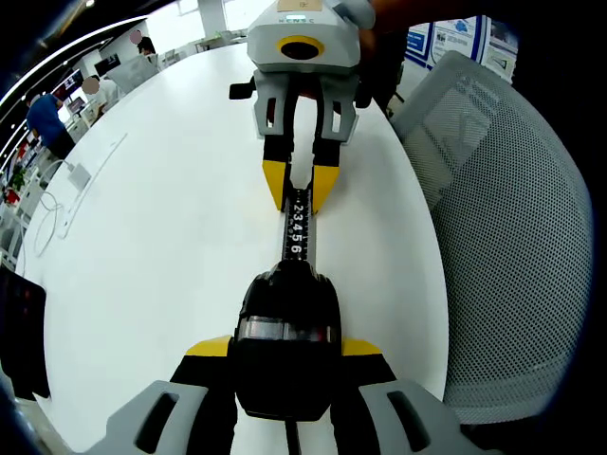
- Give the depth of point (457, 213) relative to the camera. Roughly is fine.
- 18 cm
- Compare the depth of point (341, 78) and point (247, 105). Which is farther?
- point (247, 105)
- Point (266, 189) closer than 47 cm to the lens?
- yes
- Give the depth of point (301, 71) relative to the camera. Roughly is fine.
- 12 cm
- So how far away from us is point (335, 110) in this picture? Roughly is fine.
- 14 cm
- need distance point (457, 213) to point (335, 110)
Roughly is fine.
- 19 cm
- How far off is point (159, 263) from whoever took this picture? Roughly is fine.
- 17 cm
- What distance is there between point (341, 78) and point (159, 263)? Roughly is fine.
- 24 cm
